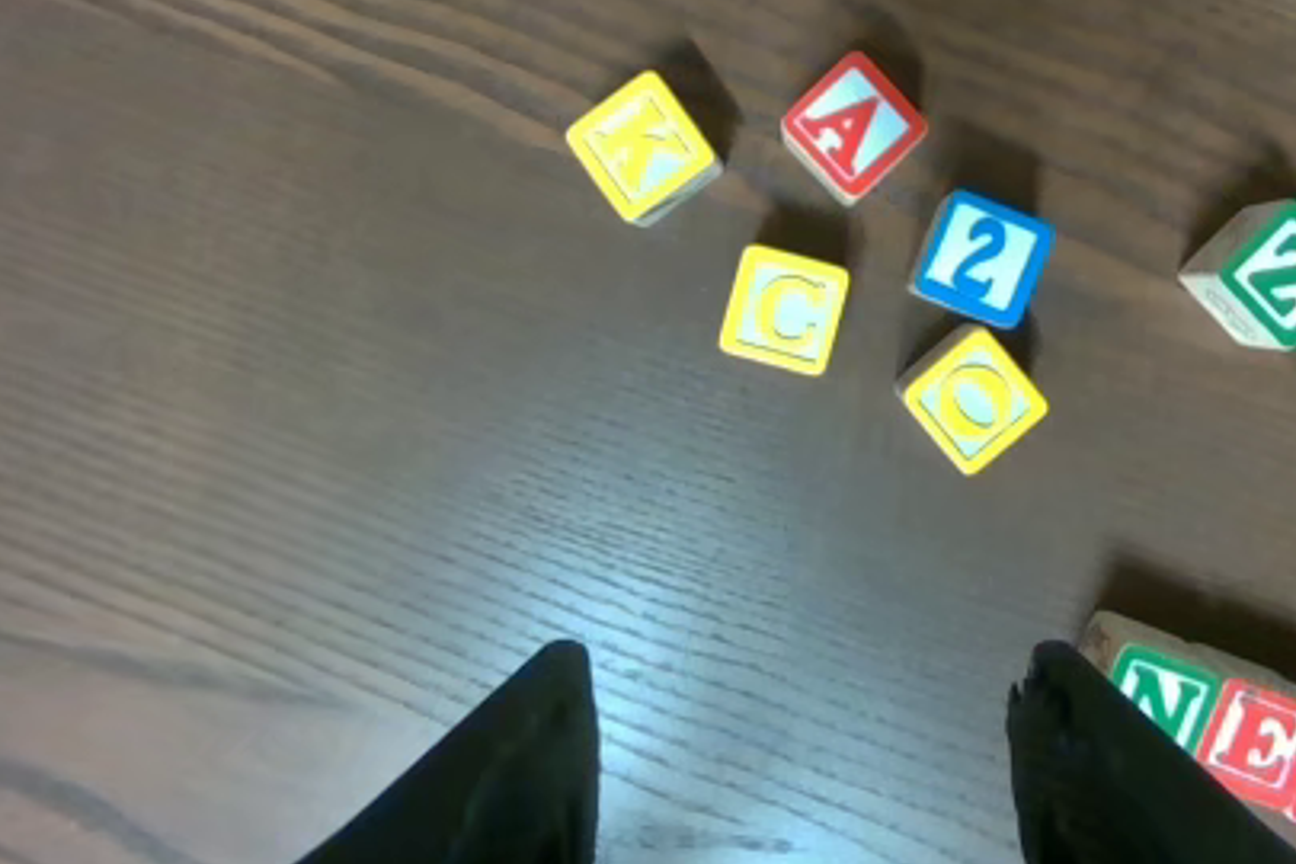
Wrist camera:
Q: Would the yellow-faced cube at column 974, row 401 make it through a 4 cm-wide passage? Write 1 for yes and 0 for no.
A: 1
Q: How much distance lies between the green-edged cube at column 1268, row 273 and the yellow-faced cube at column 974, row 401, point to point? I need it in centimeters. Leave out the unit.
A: 8.6
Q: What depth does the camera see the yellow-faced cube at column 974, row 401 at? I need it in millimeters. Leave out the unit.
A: 281
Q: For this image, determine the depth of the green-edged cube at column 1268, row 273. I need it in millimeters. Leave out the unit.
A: 278
